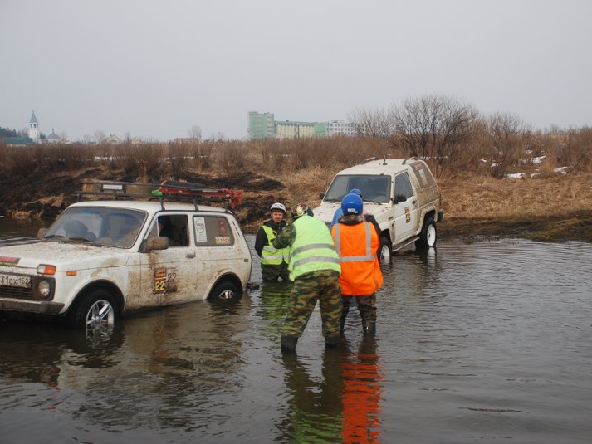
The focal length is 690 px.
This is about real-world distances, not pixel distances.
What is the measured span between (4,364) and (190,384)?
2.07 metres

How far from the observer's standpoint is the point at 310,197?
86.7ft

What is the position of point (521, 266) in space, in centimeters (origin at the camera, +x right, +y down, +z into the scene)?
(464, 92, 1412)

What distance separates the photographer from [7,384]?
21.4 ft

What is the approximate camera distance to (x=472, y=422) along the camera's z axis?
5.71 metres

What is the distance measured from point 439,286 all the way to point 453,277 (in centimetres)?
104

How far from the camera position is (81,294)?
812cm

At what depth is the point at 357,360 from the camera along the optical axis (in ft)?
24.8

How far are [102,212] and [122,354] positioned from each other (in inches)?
98.1

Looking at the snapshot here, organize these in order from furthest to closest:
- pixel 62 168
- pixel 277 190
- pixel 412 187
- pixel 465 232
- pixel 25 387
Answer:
pixel 62 168, pixel 277 190, pixel 465 232, pixel 412 187, pixel 25 387

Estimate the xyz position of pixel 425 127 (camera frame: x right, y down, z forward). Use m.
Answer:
(5.79, -4.23, 30.77)

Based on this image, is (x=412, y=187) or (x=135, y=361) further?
(x=412, y=187)

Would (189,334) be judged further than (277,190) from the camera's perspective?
No

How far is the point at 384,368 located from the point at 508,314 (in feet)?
10.6

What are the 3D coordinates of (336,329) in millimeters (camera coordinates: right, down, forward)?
(464, 1221, 7851)

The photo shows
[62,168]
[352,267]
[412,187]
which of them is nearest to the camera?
[352,267]

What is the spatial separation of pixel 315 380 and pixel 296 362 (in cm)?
67

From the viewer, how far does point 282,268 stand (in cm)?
1285

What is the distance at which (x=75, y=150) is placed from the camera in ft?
118

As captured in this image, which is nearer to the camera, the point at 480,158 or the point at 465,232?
the point at 465,232

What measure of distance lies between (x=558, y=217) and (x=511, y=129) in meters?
13.5

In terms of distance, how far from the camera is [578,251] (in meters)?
16.1

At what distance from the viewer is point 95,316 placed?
27.4 feet
